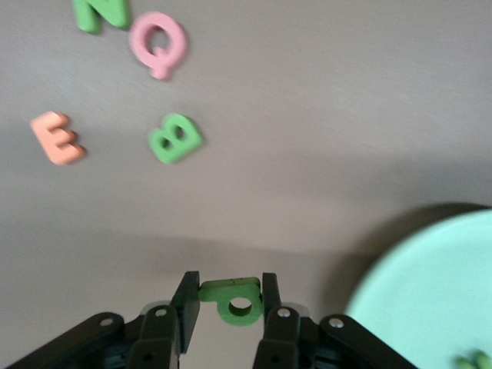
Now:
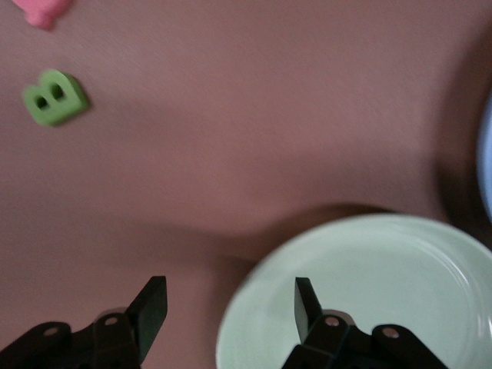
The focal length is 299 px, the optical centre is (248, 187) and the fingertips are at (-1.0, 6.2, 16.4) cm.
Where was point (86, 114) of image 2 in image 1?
[203, 149]
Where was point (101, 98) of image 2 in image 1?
[214, 134]
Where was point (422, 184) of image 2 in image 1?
out of view
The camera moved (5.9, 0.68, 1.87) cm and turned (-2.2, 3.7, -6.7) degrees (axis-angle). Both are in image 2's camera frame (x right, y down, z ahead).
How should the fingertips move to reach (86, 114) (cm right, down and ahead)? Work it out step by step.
Match in image 1: (203, 149)
Lens distortion: small
Corrected for the turn = (203, 149) rotated by (2.2, -3.7, 6.7) degrees = (188, 131)
Shift in x = 188 - 86 = 102 px
Pixels from centre = 188 - 248 = -60 px
Depth = (focal length * move right - pixels from centre * move ahead) / shift = (299 * 5.9 - (-60) * 1.87) / 102 = (1764.1 - (-112.2)) / 102 = 1876.3 / 102 = 18.4 cm
Right of the camera = (x - centre x) * depth / focal length = (86 - 248) * 18.4 / 299 = -10.0 cm
Down from the camera = (y - centre y) * depth / focal length = (114 - 187) * 18.4 / 299 = -4.5 cm
Offset = (right, down, depth) - fingertips = (-10.0, -4.5, 18.4) - (-1.0, 6.2, 16.4) = (-9.0, -10.7, 2.0) cm
Between the fingers? no
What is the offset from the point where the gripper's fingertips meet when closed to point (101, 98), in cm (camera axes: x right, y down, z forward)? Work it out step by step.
Match in image 1: (214, 134)
Lens distortion: small
Corrected for the turn = (214, 134) rotated by (2.2, -3.7, 6.7) degrees = (201, 117)
Shift in x = 201 - 101 = 100 px
Pixels from centre = 201 - 248 = -47 px
Depth = (focal length * move right - pixels from centre * move ahead) / shift = (299 * 5.9 - (-47) * 1.87) / 100 = (1764.1 - (-87.89)) / 100 = 1851.99 / 100 = 18.5 cm
Right of the camera = (x - centre x) * depth / focal length = (101 - 248) * 18.5 / 299 = -9.1 cm
Down from the camera = (y - centre y) * depth / focal length = (98 - 187) * 18.5 / 299 = -5.5 cm
Offset = (right, down, depth) - fingertips = (-9.1, -5.5, 18.5) - (-1.0, 6.2, 16.4) = (-8.1, -11.7, 2.1) cm
Between the fingers? no
